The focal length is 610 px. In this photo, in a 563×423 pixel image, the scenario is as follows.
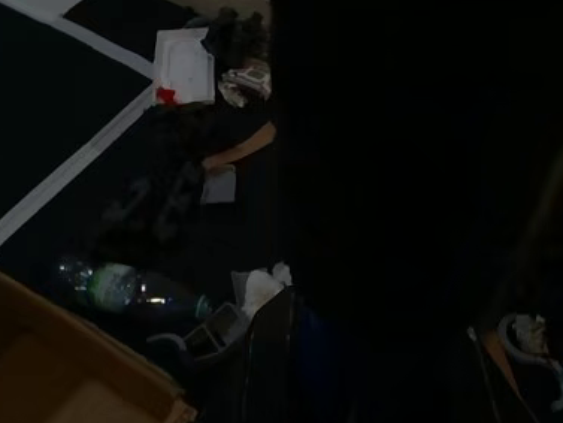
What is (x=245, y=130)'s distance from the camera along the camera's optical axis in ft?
2.979

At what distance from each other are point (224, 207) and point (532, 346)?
1.367ft

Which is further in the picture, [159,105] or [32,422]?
[159,105]

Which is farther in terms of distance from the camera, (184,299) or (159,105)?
(159,105)

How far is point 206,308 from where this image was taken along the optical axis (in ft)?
2.346

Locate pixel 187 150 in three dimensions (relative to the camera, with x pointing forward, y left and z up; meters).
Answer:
(0.870, 0.134, 0.088)

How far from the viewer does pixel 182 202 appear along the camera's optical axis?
0.819 m

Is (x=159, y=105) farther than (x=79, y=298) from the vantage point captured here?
Yes

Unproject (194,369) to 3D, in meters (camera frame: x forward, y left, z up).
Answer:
(0.691, 0.096, -0.177)

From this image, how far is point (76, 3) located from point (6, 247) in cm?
54.7

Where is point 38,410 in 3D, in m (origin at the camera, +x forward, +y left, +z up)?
(0.665, 0.261, -0.213)

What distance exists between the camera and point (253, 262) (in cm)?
77.0

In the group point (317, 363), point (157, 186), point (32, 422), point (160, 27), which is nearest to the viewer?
point (317, 363)

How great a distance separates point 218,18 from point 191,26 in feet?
0.278

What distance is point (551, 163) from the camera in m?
0.055

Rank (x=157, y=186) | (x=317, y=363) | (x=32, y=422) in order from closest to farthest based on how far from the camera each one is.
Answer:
(x=317, y=363) < (x=32, y=422) < (x=157, y=186)

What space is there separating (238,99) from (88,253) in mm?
337

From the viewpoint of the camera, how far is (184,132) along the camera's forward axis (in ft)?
2.880

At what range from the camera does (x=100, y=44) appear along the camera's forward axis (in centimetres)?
105.7

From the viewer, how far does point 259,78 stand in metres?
0.955

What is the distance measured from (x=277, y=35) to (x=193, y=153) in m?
0.825

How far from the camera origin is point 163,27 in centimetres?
108.0

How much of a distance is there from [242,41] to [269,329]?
93.1cm
